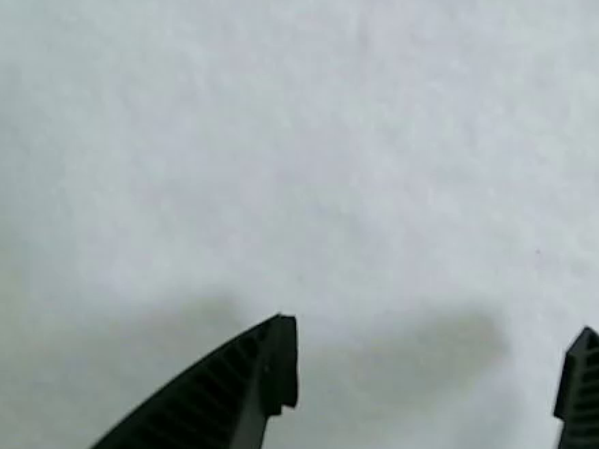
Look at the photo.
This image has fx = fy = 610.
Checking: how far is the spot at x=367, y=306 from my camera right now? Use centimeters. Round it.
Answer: 14cm
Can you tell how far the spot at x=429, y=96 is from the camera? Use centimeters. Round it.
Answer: 14cm
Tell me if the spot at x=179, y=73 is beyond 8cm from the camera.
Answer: Yes
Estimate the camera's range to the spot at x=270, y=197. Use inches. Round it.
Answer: 6in
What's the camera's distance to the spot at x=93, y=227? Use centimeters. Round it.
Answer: 15cm
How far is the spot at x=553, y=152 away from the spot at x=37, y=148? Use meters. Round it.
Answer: 0.12m
